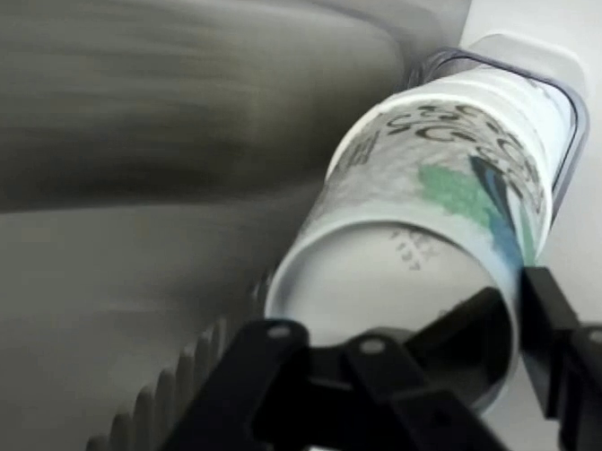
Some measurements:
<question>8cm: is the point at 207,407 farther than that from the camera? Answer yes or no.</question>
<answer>Yes</answer>
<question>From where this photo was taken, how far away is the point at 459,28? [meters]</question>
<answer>Approximately 0.448m</answer>
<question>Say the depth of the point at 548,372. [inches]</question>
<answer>Approximately 5.4in</answer>
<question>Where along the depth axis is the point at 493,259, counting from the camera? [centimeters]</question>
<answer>Approximately 15.2cm</answer>
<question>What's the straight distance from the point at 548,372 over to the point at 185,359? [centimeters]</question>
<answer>Approximately 13.1cm</answer>
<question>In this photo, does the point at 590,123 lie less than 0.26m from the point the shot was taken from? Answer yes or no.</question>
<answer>No</answer>
